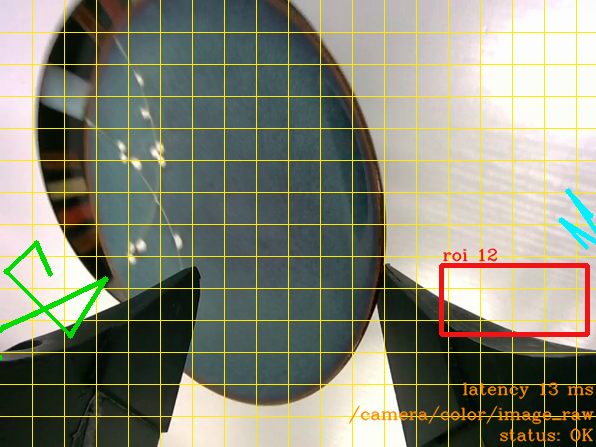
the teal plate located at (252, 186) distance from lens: 18.0 cm
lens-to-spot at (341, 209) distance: 15.7 cm
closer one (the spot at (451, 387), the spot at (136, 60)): the spot at (451, 387)
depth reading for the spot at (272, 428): 28.0 cm
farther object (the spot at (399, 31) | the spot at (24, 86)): the spot at (24, 86)
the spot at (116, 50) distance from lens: 19.9 cm
